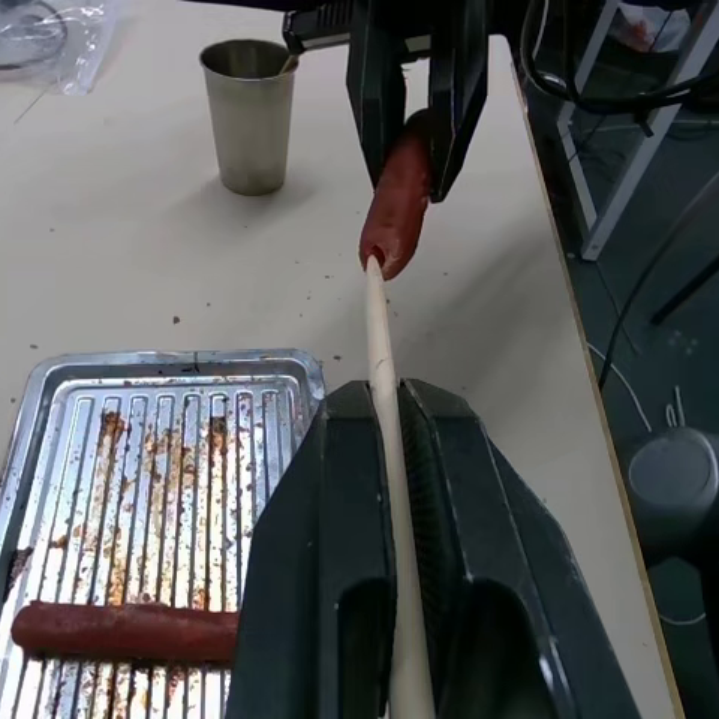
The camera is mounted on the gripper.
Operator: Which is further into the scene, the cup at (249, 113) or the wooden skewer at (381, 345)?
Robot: The cup
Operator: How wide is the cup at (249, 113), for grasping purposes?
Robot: 5.1 centimetres
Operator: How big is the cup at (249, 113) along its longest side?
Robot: 10.2 centimetres
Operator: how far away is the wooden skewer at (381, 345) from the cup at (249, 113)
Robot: 31.5 centimetres
